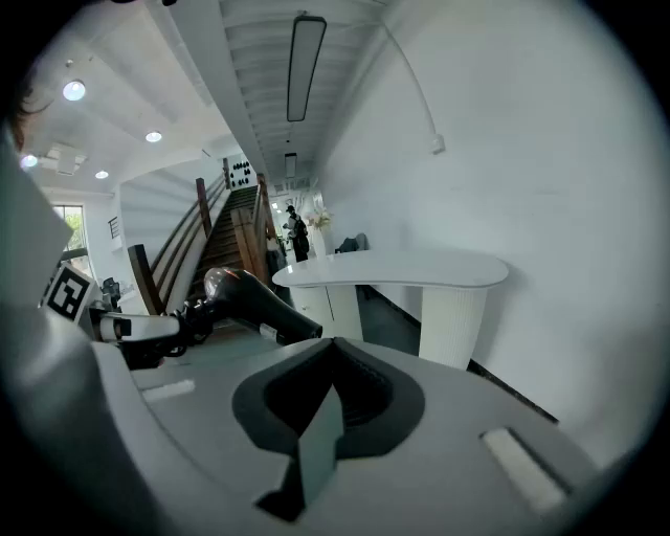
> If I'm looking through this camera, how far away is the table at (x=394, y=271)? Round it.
0.6 m
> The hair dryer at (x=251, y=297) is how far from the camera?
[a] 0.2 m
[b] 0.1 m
[a]
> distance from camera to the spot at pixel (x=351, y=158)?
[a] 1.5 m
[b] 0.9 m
[a]
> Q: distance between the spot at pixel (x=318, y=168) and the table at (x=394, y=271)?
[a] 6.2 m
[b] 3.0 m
[b]
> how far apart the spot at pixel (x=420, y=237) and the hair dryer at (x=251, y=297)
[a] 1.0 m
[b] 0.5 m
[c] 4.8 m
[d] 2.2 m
[a]
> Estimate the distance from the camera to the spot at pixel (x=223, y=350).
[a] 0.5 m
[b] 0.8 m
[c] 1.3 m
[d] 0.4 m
[c]
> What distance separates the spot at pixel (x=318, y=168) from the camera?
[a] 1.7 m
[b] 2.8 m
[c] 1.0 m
[b]
